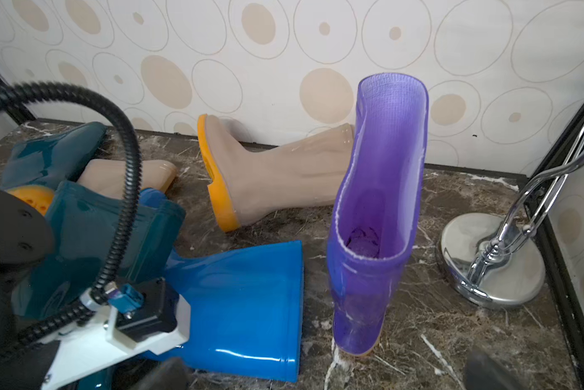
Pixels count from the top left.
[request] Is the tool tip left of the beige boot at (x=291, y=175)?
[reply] nope
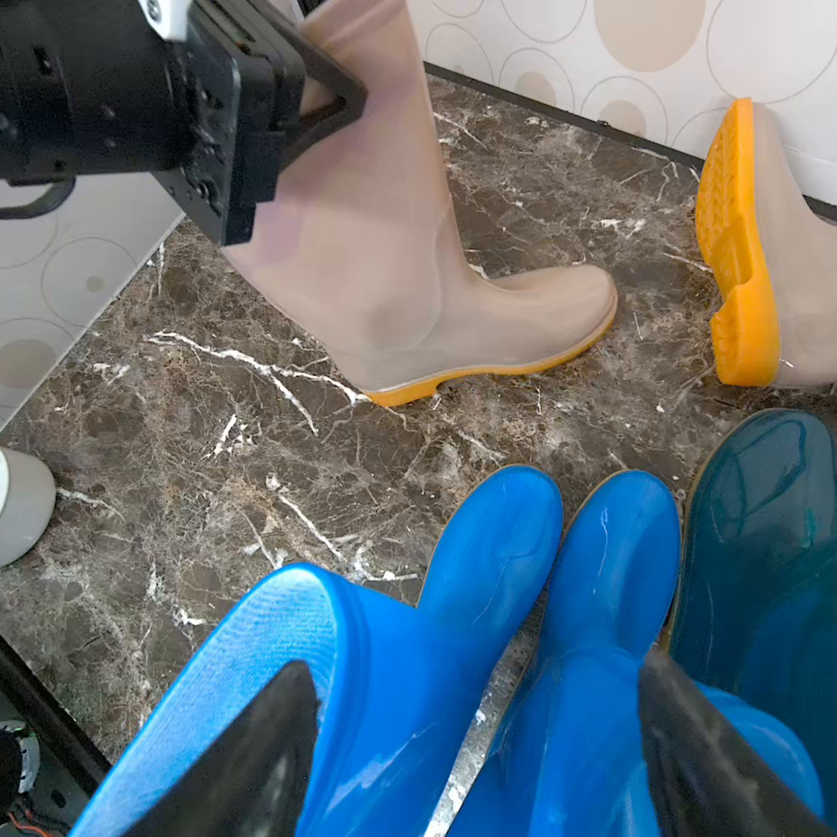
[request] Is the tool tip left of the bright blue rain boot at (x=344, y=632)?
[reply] nope
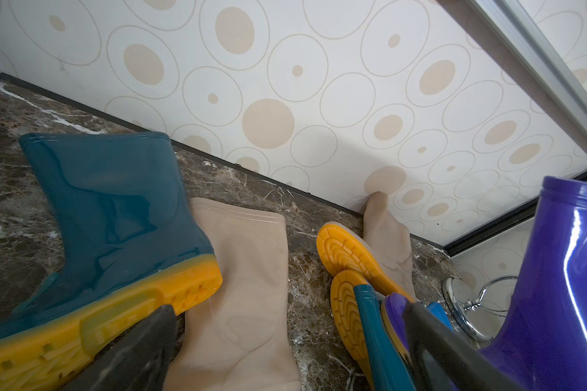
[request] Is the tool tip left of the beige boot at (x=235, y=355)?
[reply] nope
